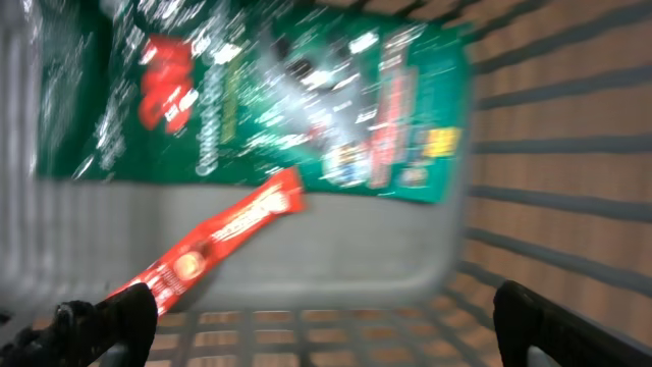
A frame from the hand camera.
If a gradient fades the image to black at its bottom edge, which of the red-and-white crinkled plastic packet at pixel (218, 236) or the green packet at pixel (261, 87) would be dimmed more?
The red-and-white crinkled plastic packet
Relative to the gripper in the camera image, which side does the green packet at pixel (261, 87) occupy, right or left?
Left
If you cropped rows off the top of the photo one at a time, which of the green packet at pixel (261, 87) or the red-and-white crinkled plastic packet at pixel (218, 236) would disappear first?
The green packet
